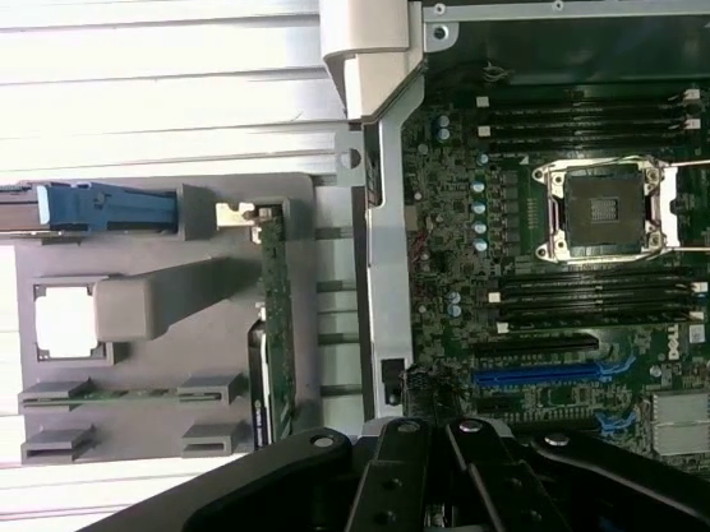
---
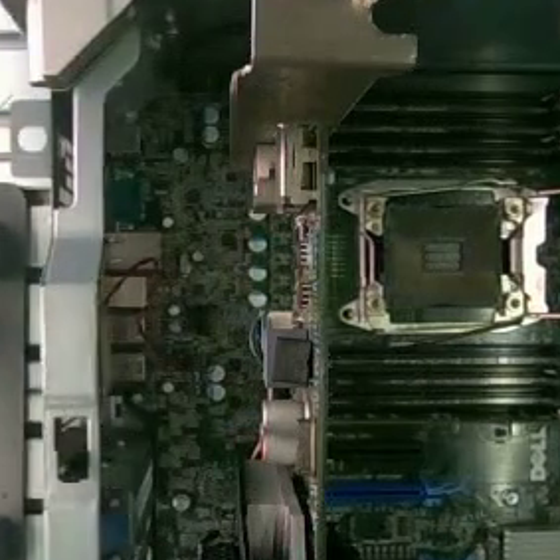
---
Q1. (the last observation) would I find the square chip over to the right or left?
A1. right

